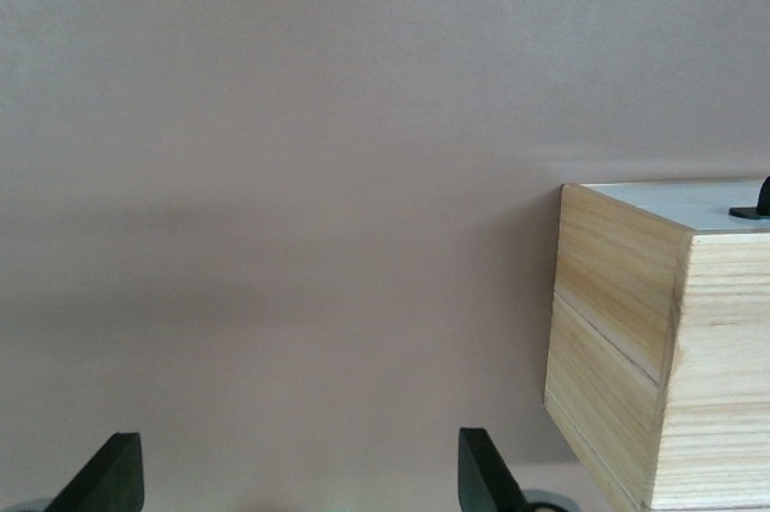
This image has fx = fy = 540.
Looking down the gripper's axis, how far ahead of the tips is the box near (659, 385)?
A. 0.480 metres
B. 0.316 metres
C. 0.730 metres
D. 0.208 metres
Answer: D
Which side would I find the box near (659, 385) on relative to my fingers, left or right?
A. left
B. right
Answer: B
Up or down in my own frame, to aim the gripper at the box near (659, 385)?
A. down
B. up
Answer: A
